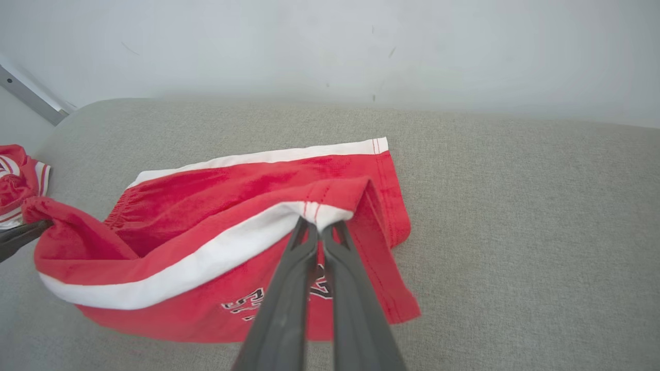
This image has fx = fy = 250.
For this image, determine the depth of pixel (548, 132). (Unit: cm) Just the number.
29.3

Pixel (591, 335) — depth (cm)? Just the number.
17.9

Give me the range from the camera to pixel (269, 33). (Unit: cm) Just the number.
43.6

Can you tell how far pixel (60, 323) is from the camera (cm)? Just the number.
24.5

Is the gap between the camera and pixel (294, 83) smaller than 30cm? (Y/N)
N.

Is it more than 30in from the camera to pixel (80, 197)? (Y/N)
N.

